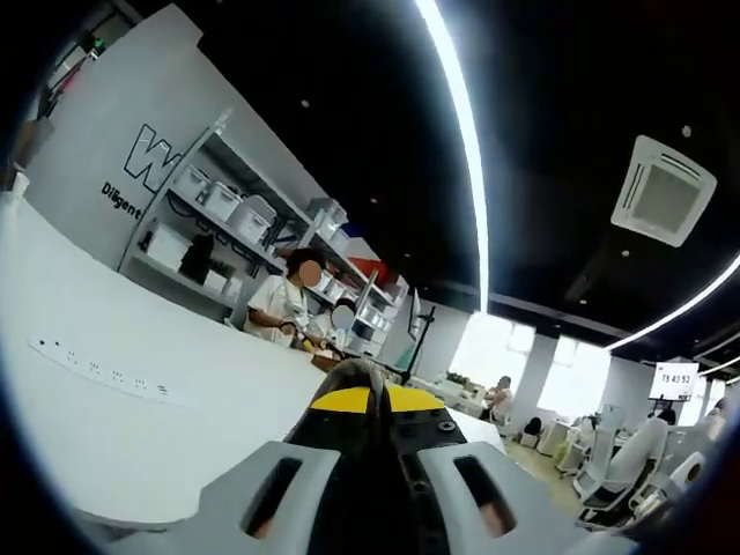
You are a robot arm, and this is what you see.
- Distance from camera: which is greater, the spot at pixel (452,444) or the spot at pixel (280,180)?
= spot at pixel (280,180)
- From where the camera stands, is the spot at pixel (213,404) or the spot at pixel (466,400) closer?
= spot at pixel (213,404)
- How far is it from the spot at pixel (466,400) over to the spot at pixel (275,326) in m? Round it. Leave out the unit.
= 2.5
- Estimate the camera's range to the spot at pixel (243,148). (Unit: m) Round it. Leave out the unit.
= 2.1
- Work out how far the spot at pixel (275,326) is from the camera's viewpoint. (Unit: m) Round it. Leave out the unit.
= 1.3
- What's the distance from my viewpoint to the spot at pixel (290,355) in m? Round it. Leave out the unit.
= 1.1
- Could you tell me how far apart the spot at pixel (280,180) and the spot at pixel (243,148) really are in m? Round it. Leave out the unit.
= 0.7
